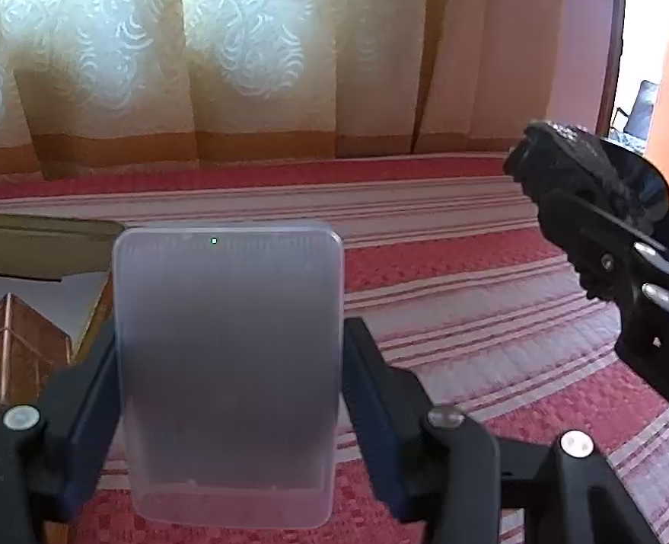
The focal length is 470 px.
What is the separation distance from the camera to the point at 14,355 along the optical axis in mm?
148

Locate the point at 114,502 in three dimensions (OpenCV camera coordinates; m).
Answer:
(-0.080, 0.095, 0.154)

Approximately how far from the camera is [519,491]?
76 millimetres

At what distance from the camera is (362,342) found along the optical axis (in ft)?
0.357

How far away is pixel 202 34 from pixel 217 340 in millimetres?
382

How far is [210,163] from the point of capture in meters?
0.456

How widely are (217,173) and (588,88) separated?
69.4 cm

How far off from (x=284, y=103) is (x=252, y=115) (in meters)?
0.035

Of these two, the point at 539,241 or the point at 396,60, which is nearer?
the point at 539,241

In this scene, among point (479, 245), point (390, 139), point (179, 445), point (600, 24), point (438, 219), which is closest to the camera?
point (179, 445)

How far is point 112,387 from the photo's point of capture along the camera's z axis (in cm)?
9.2

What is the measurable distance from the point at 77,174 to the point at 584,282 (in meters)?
0.440

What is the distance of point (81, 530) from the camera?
0.139 meters

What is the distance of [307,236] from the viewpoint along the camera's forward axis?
101 millimetres

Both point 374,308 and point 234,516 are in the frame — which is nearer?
point 234,516

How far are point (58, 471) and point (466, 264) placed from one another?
1.067 ft

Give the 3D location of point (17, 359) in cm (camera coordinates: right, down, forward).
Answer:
(-11.9, 3.8, 14.8)

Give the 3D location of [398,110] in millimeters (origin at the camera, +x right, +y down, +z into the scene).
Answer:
(78, -181, 508)

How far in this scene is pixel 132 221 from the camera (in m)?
0.340

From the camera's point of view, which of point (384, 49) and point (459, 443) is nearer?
point (459, 443)

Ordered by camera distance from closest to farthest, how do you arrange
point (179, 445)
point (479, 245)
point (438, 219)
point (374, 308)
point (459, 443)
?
point (459, 443) → point (179, 445) → point (374, 308) → point (479, 245) → point (438, 219)

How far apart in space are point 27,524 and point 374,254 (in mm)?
311

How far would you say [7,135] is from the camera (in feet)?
1.100
